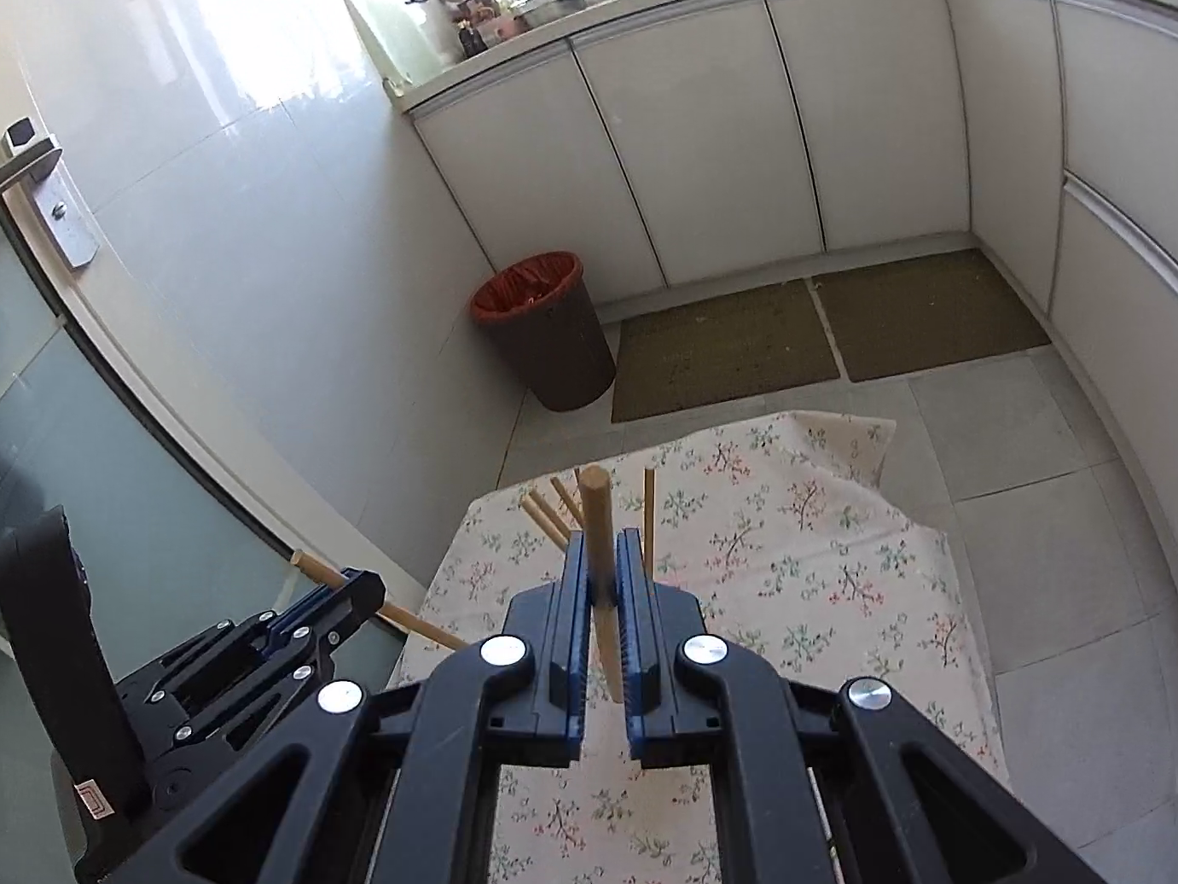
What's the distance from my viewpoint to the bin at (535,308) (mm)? 1015 millimetres.
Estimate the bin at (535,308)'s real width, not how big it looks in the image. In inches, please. Around 9 inches, I'd say.
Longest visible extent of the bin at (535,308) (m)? Approximately 0.37 metres.
